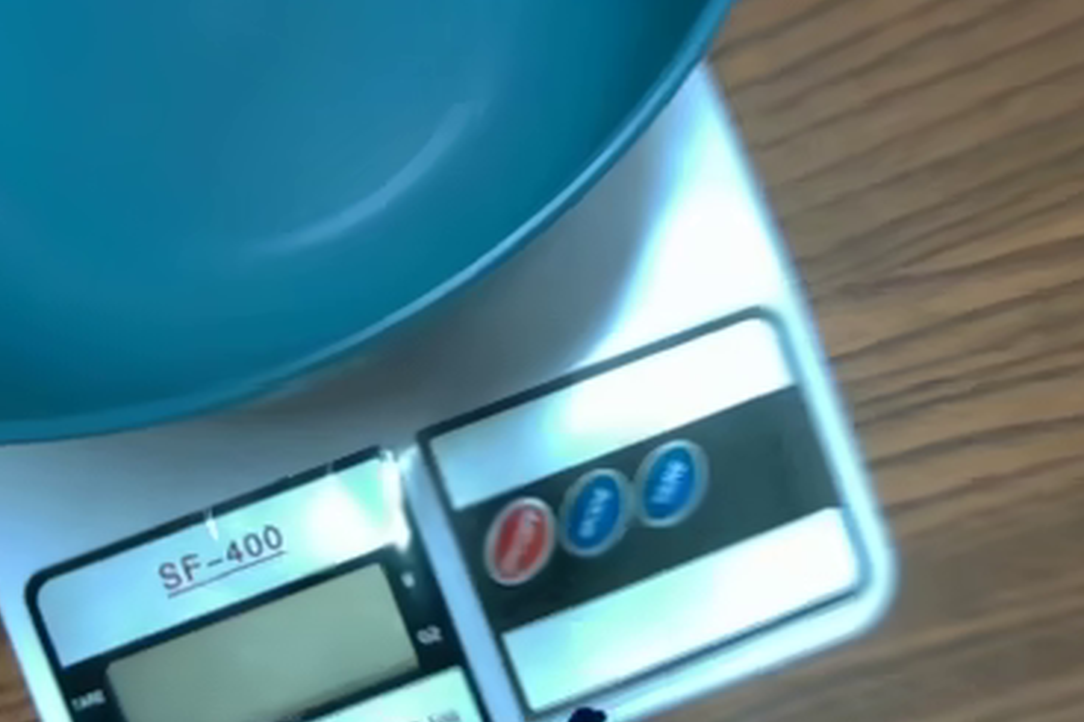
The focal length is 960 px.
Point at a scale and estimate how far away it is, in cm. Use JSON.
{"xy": [534, 523], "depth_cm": 17.0}
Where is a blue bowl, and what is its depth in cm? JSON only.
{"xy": [72, 163], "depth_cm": 16.1}
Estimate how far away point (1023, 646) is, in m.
0.188
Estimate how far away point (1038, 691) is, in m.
0.187
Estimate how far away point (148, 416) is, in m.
0.088
